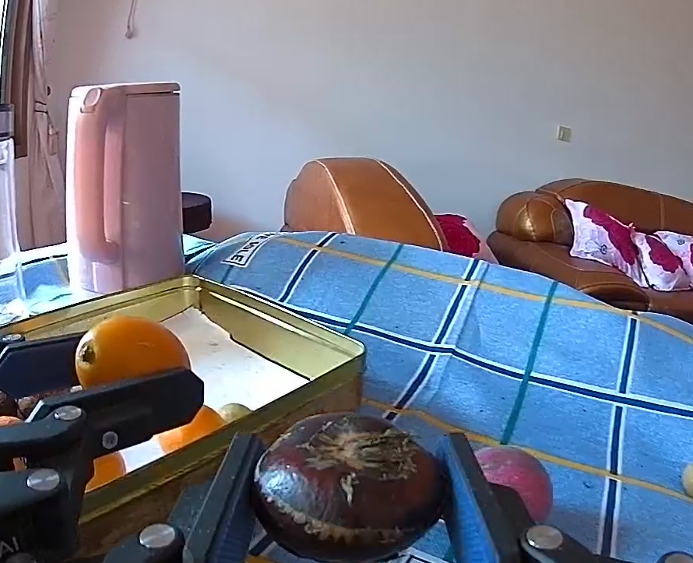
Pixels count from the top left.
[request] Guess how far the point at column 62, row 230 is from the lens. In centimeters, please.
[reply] Around 211.2 centimeters.
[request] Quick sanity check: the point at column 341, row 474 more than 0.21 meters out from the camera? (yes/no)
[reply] No.
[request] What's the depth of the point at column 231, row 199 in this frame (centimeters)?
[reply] Around 250.0 centimeters.
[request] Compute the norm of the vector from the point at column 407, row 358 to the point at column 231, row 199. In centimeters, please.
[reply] Around 228.2 centimeters.
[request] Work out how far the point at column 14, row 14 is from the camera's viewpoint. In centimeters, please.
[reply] Around 157.4 centimeters.
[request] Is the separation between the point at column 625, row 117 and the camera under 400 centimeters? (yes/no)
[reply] Yes.
